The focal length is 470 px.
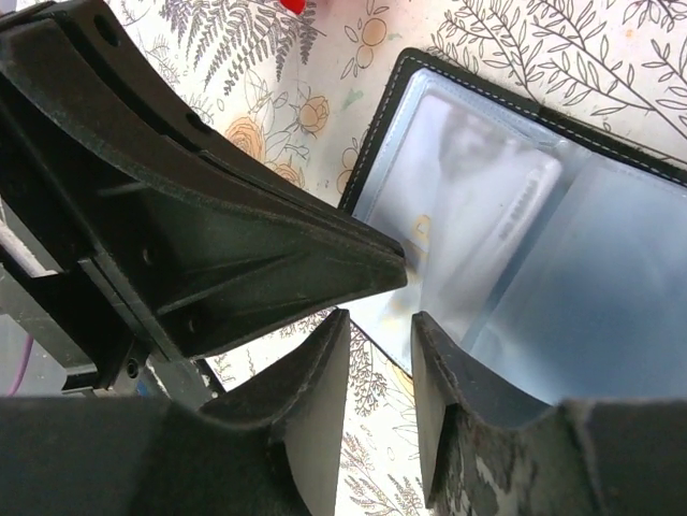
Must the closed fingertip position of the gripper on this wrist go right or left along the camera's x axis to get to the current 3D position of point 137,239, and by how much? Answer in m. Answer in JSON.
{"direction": "left", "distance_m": 0.070}

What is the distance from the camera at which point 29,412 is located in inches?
1.38

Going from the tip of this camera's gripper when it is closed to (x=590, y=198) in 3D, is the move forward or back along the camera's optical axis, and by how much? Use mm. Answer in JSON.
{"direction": "back", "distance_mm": 21}

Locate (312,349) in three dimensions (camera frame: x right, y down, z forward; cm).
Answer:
(-0.7, 2.1, 10.5)

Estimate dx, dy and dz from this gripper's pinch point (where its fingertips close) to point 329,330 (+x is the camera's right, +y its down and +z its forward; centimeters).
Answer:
(-1.5, -0.1, -2.8)

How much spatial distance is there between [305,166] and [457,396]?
158mm

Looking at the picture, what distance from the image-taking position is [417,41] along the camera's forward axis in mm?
173

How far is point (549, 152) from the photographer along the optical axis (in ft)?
0.448

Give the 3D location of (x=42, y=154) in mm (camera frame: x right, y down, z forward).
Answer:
(-68, -24, 111)

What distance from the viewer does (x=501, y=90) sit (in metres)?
0.149

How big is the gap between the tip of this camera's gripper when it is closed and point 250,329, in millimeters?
44

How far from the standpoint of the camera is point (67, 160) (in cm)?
11.7

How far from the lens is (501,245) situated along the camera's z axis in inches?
5.71

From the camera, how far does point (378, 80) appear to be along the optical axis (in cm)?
18.6

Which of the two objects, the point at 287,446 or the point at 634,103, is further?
the point at 634,103

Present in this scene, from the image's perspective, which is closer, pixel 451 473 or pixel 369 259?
pixel 451 473

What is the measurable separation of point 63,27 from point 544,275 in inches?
5.67

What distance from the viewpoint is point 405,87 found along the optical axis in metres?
0.176

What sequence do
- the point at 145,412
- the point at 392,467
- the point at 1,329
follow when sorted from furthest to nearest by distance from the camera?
the point at 1,329, the point at 392,467, the point at 145,412

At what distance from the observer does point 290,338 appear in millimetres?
224

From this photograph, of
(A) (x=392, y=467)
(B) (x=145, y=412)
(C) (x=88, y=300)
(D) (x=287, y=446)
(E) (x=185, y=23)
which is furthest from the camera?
(E) (x=185, y=23)

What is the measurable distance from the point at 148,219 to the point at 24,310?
0.038 metres

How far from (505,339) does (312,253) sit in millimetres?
67

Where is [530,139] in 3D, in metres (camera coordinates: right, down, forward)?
(0.059, -0.037, 0.141)

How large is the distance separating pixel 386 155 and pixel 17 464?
16.2 centimetres

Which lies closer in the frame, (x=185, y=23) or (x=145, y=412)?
(x=145, y=412)

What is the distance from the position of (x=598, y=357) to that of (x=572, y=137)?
6.5 centimetres
